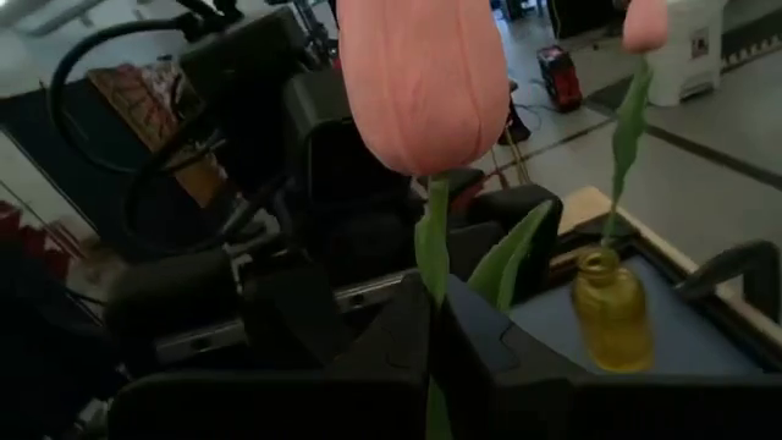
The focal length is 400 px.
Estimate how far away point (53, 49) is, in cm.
416.6
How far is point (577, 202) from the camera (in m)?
0.624
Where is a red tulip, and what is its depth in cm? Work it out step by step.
Position in the image: (422, 59)
Edges: (347, 87), (507, 87)
Apparent size = 507 − 347 = 160 px
True size ≈ 3.5 cm
Depth = focal length × true size ÷ apparent size = 400 × 3.5 ÷ 160 = 8.8 cm
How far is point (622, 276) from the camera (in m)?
0.353
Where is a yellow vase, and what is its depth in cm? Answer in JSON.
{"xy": [609, 295], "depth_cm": 35.3}
